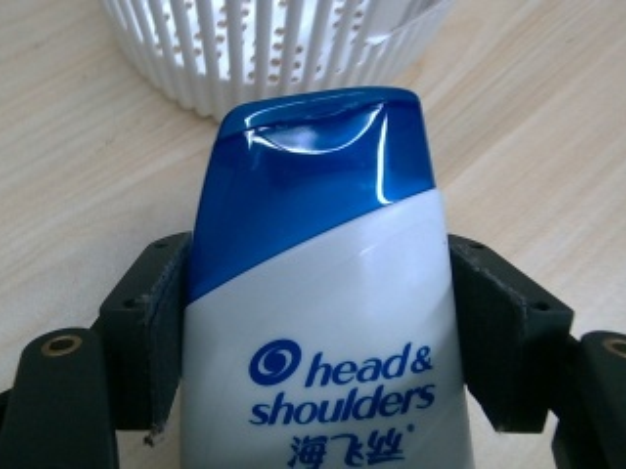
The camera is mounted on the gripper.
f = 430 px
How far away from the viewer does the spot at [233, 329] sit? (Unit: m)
Maybe 0.078 m.

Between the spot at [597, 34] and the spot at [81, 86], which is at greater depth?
That would be the spot at [597, 34].

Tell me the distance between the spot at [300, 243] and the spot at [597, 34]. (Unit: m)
Approximately 0.218 m.

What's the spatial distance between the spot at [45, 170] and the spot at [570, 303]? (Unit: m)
My estimate is 0.201 m.

